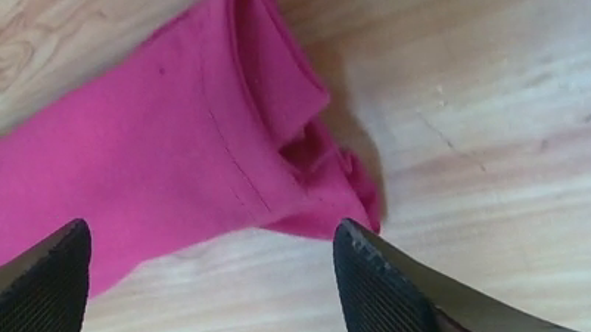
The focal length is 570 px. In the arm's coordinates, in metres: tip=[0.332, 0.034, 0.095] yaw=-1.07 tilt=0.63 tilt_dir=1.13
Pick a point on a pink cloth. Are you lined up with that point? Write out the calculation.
Pink cloth: pixel (199, 140)
Where the gripper would land, going straight down: (261, 180)
Gap right in the image ≈ -0.022 m
Gap up in the image ≈ 0.011 m
Image right, in the arm's axes = (cos(yaw), sin(yaw)) = (cos(-1.07), sin(-1.07)) = (0.480, -0.877)
Image up, in the arm's axes = (-sin(yaw), cos(yaw)) = (0.877, 0.480)
Move = gap right × image right + gap up × image up = -0.022 × (0.480, -0.877) + 0.011 × (0.877, 0.480) = (-0.001, 0.025) m
New position = tip + move = (0.332, 0.034) + (-0.001, 0.025) = (0.331, 0.059) m
Distance to move = √((-0.001)² + 0.025²) = 0.025 m
Lined up (within 0.02 m)? 0.025 ≥ 0.02, so no
